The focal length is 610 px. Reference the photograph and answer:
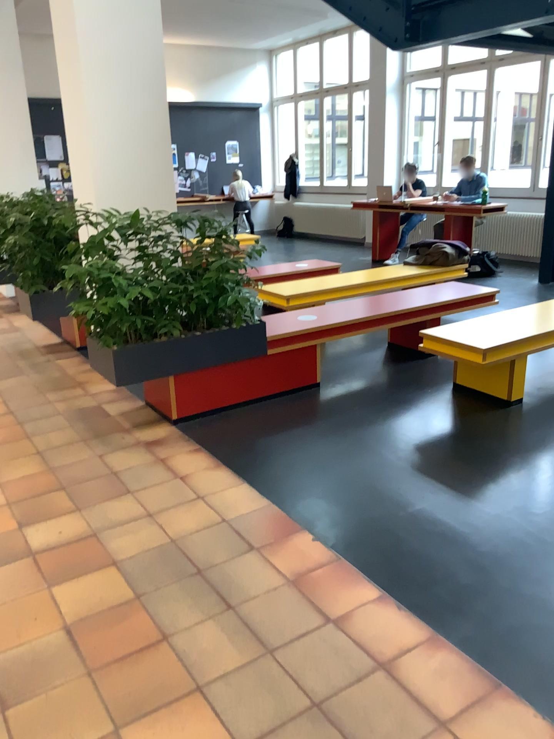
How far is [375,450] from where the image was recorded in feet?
10.8

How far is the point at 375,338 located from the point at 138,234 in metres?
1.93

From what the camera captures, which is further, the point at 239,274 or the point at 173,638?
the point at 239,274

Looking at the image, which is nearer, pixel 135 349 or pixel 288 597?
pixel 288 597

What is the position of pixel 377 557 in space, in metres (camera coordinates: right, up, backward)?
(0.40, -0.77, -2.40)

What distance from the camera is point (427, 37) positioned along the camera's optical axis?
11.4ft

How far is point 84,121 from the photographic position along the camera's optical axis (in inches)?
155

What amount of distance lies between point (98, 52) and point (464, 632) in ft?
12.6

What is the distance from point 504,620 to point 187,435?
199cm

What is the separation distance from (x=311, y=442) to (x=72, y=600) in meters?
1.58

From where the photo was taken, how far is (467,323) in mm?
4059

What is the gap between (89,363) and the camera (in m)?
4.75

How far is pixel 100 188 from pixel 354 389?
7.16ft

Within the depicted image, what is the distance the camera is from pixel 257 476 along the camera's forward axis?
304 centimetres

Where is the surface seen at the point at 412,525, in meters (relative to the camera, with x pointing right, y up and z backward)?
(0.58, -0.69, -2.60)

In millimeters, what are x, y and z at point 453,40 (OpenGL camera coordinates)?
(991, 1793, -3428)

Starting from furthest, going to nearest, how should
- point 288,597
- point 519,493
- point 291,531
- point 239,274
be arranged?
1. point 239,274
2. point 519,493
3. point 291,531
4. point 288,597

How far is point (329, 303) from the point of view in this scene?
15.0 feet

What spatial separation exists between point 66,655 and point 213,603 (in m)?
0.50

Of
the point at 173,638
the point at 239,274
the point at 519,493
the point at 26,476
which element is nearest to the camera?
the point at 173,638

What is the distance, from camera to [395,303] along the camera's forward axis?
462 cm

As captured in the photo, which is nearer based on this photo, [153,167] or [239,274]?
[239,274]

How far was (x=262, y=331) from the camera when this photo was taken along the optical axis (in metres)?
4.03
